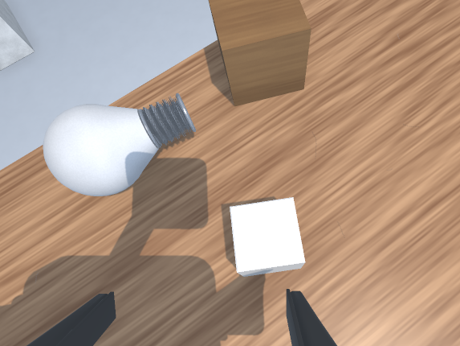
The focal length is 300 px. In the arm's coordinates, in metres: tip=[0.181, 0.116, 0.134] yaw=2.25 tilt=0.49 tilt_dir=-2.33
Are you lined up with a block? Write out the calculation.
Block: at (262, 47)
Where the gripper would land: (224, 301)
Offset right in the picture ≈ 0.027 m
Offset up in the picture ≈ 0.137 m
Picture right, in the arm's axes = (cos(yaw), sin(yaw)) = (cos(2.25), sin(2.25)) = (-0.628, 0.778)
Picture up, in the arm's axes = (-sin(yaw), cos(yaw)) = (-0.778, -0.628)
Move = offset right · picture right + offset up · picture up = 0.027 · (-0.628, 0.778) + 0.137 · (-0.778, -0.628) = (-0.124, -0.065) m
Target = tip + move = (0.181, 0.116) + (-0.124, -0.065) = (0.057, 0.051) m
Length of the move = √((-0.124)² + (-0.065)²) = 0.140 m
Lined up (within 0.02 m)? 0.140 ≥ 0.02, so no
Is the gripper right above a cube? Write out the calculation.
Cube: at (266, 237)
Where the gripper would land: (224, 301)
Offset right in the picture ≈ 0.027 m
Offset up in the picture ≈ 0.030 m
Picture right, in the arm's axes = (cos(yaw), sin(yaw)) = (cos(2.25), sin(2.25)) = (-0.628, 0.778)
Picture up, in the arm's axes = (-sin(yaw), cos(yaw)) = (-0.778, -0.628)
Move = offset right · picture right + offset up · picture up = 0.027 · (-0.628, 0.778) + 0.030 · (-0.778, -0.628) = (-0.040, 0.002) m
Target = tip + move = (0.181, 0.116) + (-0.040, 0.002) = (0.141, 0.118) m
Length of the move = √((-0.040)² + 0.002²) = 0.040 m
Lined up (within 0.02 m)? 0.040 ≥ 0.02, so no
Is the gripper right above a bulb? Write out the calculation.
Bulb: at (110, 143)
Where the gripper would land: (224, 301)
Offset right in the picture ≈ -0.055 m
Offset up in the picture ≈ 0.080 m
Picture right, in the arm's axes = (cos(yaw), sin(yaw)) = (cos(2.25), sin(2.25)) = (-0.628, 0.778)
Picture up, in the arm's axes = (-sin(yaw), cos(yaw)) = (-0.778, -0.628)
Move = offset right · picture right + offset up · picture up = -0.055 · (-0.628, 0.778) + 0.080 · (-0.778, -0.628) = (-0.028, -0.093) m
Target = tip + move = (0.181, 0.116) + (-0.028, -0.093) = (0.153, 0.023) m
Length of the move = √((-0.028)² + (-0.093)²) = 0.097 m
Lined up (within 0.02 m)? 0.097 ≥ 0.02, so no
